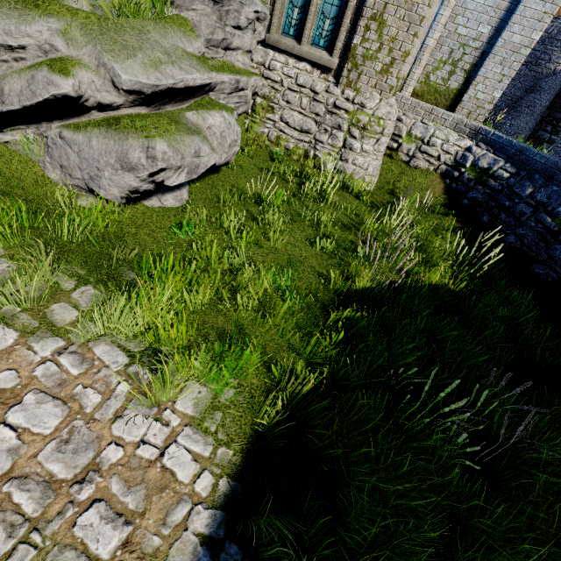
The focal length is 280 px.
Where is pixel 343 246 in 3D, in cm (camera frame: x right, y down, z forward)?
(139, -75, 623)

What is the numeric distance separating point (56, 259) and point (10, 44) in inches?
120

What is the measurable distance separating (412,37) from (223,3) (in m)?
4.81

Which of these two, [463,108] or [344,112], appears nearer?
[344,112]

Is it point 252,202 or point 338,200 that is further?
point 338,200

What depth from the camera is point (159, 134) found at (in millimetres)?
4332

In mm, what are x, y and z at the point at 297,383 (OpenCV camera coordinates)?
(198, 1193, 3248)

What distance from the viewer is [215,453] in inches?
109

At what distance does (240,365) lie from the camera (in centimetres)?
337

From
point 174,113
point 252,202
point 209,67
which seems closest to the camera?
point 174,113

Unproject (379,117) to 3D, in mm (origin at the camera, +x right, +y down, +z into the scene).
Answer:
(2920, -4814, 8305)

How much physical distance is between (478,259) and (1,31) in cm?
1022

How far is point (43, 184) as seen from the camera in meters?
4.89

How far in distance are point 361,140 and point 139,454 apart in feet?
30.5

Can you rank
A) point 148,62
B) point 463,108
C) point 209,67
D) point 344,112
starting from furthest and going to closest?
point 463,108 > point 344,112 > point 209,67 > point 148,62

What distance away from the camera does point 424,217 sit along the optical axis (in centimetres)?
873

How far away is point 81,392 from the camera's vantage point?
2.75 m

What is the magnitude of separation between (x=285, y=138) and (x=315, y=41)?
8.87 ft

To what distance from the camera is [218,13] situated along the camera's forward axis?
6.61m

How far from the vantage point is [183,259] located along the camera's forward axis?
16.0ft

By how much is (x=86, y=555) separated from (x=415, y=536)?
2695 millimetres

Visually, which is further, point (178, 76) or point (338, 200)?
point (338, 200)

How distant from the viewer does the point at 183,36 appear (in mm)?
4961
